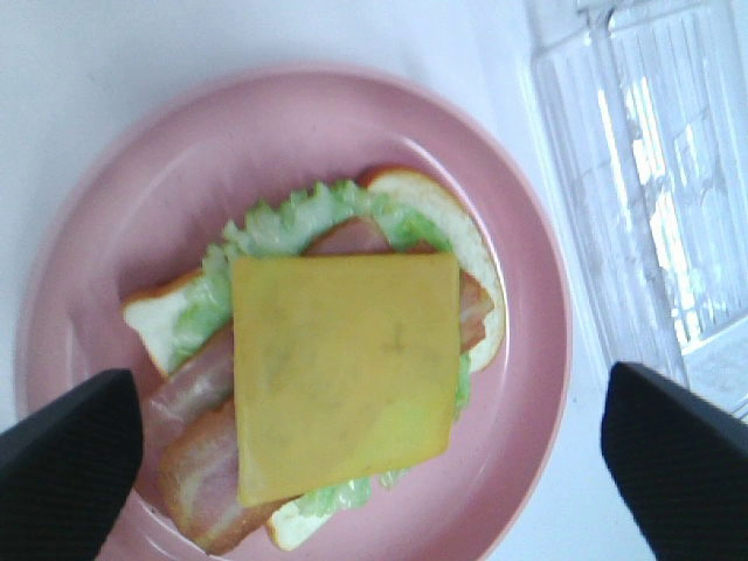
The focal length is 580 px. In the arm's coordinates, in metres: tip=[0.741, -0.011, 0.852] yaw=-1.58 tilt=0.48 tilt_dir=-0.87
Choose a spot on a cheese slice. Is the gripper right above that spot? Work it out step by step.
Cheese slice: at (346, 341)
Where the gripper would land: (280, 334)
Error right in the image ≈ 0.024 m
Error up in the image ≈ -0.004 m
Image right, in the arm's axes = (cos(yaw), sin(yaw)) = (cos(-1.58), sin(-1.58)) = (-0.009, -1.000)
Image up, in the arm's axes = (-sin(yaw), cos(yaw)) = (1.000, -0.009)
Move = error right · image right + error up · image up = 0.024 · (-0.009, -1.000) + (-0.004) · (1.000, -0.009) = (-0.004, -0.024) m
Goal = tip + move = (0.741, -0.011) + (-0.004, -0.024) = (0.737, -0.035) m
Length of the move = √((-0.004)² + (-0.024)²) = 0.024 m
Lined up (within 0.02 m)? 0.024 ≥ 0.02, so no
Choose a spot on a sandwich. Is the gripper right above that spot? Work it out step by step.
Sandwich: at (390, 210)
Where the gripper would land: (280, 334)
Error right in the image ≈ 0.044 m
Error up in the image ≈ 0.043 m
Image right, in the arm's axes = (cos(yaw), sin(yaw)) = (cos(-1.58), sin(-1.58)) = (-0.009, -1.000)
Image up, in the arm's axes = (-sin(yaw), cos(yaw)) = (1.000, -0.009)
Move = error right · image right + error up · image up = 0.044 · (-0.009, -1.000) + 0.043 · (1.000, -0.009) = (0.043, -0.044) m
Goal = tip + move = (0.741, -0.011) + (0.043, -0.044) = (0.784, -0.055) m
Length of the move = √(0.043² + (-0.044)²) = 0.062 m
Lined up (within 0.02 m)? 0.062 ≥ 0.02, so no
